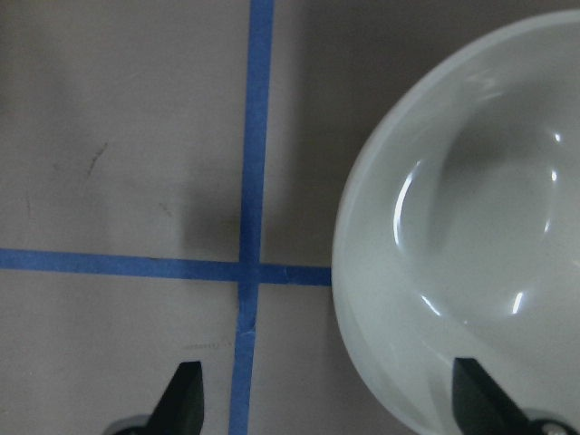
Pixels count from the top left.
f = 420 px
depth from camera for pixel (23, 225)
Answer: 18.7 centimeters
depth from camera for pixel (161, 17)
Answer: 17.1 centimeters
depth from camera for pixel (550, 368)
Answer: 19.1 centimeters
depth from camera for pixel (341, 418)
Answer: 22.4 centimeters
depth from camera for pixel (294, 130)
Answer: 18.5 centimeters
depth from camera for pixel (70, 252)
Answer: 19.2 centimeters
